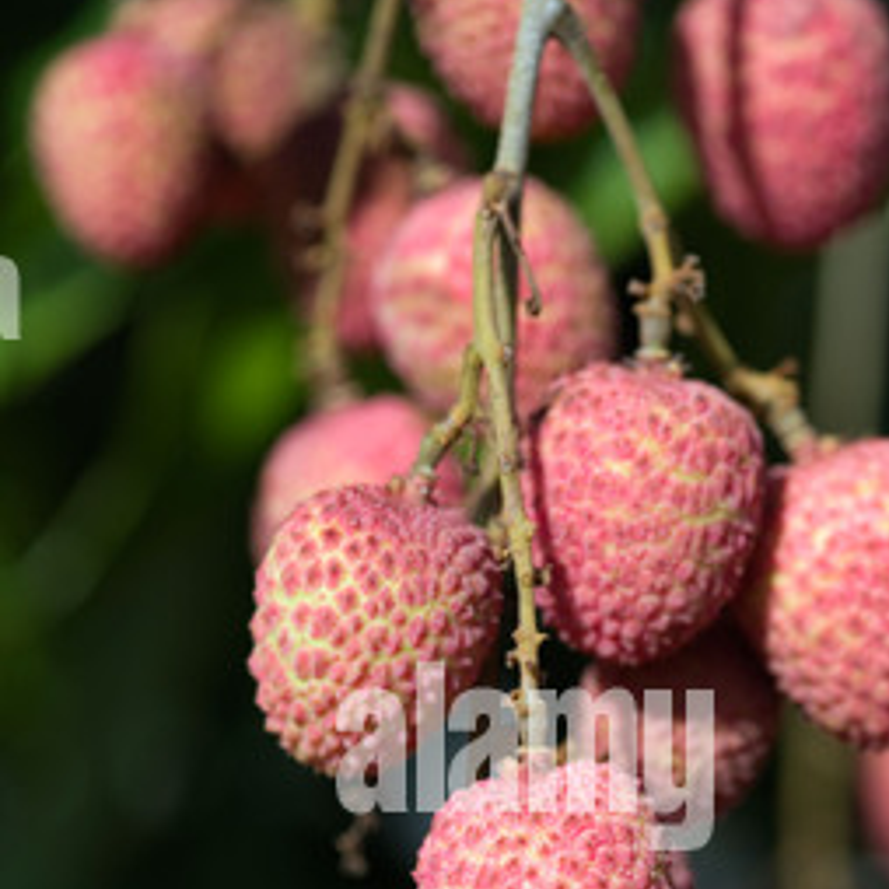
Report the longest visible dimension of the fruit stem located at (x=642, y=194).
4.4 cm
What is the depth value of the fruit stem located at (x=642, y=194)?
40.8 cm
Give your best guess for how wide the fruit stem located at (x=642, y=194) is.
0.3 cm
